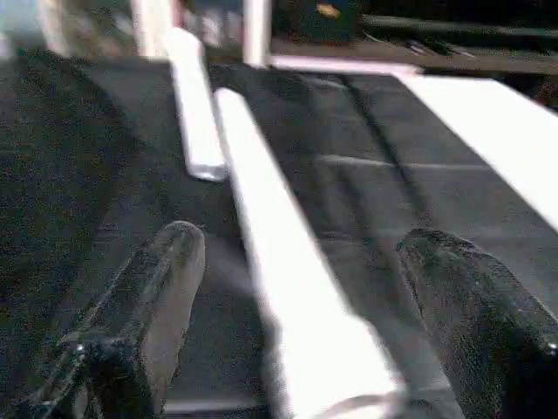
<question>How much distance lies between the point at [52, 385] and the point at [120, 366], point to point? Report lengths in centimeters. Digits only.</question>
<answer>0.9</answer>
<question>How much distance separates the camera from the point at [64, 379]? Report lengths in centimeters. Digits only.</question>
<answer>4.7</answer>
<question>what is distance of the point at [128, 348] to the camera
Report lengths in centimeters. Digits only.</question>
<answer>5.2</answer>
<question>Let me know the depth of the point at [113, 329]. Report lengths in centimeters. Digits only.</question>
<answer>5.3</answer>
